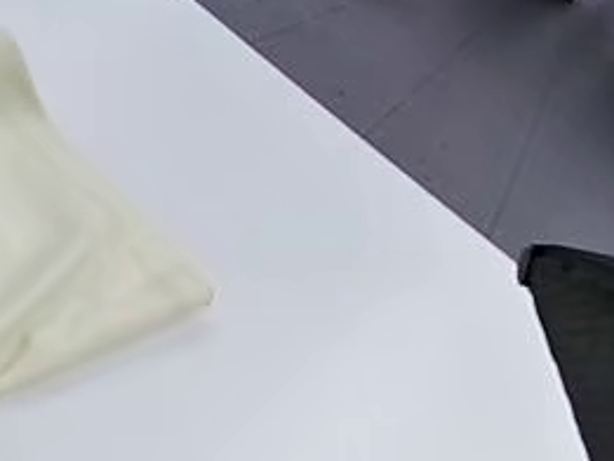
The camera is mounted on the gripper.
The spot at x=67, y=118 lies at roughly 31.5 cm from the camera.
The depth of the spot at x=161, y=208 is 31.0 cm.
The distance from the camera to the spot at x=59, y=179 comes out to 28.3 cm.
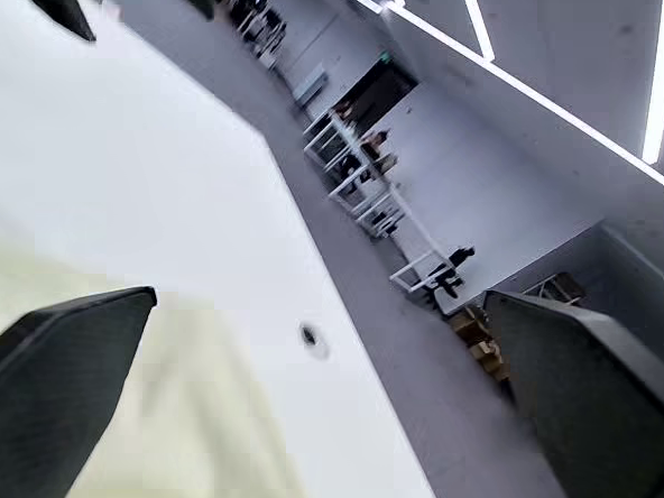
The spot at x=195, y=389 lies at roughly 26.0 cm from the camera.
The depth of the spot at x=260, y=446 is 27.2 cm.
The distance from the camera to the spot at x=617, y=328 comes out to 6.2 cm.
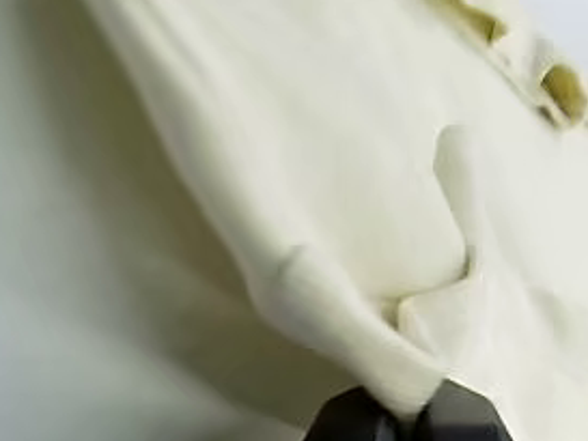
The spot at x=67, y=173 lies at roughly 10.2 cm from the camera.
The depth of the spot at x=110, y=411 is 8.7 cm.
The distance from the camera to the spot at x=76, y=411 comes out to 8.5 cm.
